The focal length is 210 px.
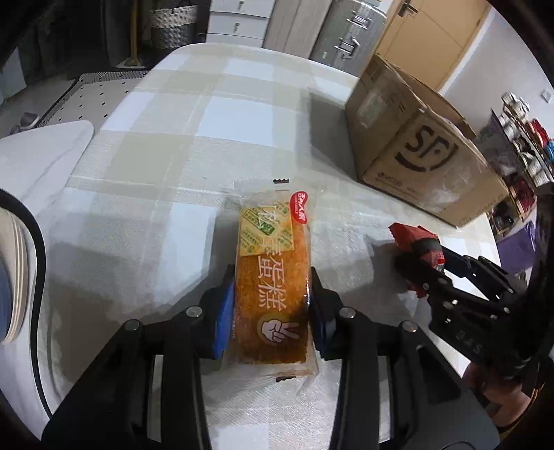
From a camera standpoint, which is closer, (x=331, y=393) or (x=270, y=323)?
(x=270, y=323)

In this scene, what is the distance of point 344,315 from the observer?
0.244 feet

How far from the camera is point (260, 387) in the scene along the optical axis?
0.105 metres

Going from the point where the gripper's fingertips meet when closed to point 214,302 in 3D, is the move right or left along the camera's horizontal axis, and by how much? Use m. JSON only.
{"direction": "left", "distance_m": 0.025}

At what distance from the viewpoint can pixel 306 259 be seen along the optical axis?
0.106m

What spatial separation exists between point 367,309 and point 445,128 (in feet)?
0.526

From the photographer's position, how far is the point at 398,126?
5.61 inches

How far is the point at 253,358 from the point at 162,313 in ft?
0.230

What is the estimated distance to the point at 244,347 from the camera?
0.087m

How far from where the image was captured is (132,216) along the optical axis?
139 mm

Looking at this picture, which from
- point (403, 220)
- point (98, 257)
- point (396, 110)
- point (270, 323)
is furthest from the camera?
point (403, 220)

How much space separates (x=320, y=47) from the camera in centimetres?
104.2

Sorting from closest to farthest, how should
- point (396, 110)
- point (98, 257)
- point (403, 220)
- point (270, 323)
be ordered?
point (270, 323) < point (98, 257) < point (396, 110) < point (403, 220)

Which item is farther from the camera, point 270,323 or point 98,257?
point 98,257

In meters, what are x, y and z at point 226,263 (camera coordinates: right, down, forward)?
(-0.033, 0.032, 0.143)

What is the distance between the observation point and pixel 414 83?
0.204m

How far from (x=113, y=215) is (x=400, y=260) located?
23.9 centimetres

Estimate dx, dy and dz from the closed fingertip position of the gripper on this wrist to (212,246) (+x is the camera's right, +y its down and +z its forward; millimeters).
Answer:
(-43, -14, 17)

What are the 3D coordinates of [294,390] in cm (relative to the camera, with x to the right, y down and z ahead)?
(1.4, 11.9, 11.0)

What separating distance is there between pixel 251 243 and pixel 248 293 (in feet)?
0.087

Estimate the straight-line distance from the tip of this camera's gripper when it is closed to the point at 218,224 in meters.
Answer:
0.056

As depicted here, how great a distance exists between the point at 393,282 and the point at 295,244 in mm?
120

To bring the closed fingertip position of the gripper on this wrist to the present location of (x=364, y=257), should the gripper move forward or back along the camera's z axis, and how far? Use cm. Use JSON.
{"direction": "forward", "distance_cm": 4.0}

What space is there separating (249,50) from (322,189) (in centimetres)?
33.5

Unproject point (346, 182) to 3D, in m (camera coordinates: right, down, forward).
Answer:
(0.074, -0.035, 0.207)

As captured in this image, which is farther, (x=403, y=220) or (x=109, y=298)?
(x=403, y=220)

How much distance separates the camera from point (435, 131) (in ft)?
0.408
